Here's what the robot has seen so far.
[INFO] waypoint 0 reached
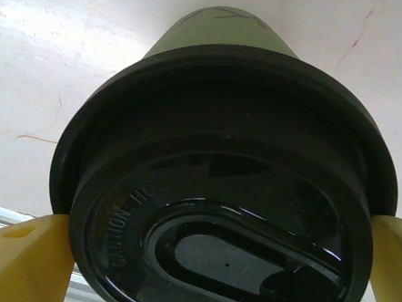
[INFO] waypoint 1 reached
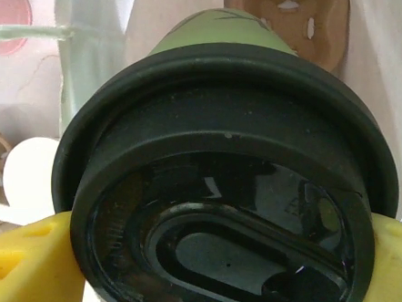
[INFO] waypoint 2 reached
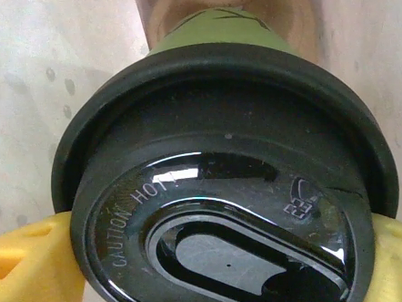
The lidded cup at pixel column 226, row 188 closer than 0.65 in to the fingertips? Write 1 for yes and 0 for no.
0
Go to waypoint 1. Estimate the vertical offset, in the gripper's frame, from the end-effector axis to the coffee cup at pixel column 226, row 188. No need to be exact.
The coffee cup at pixel column 226, row 188 is 1 in up.
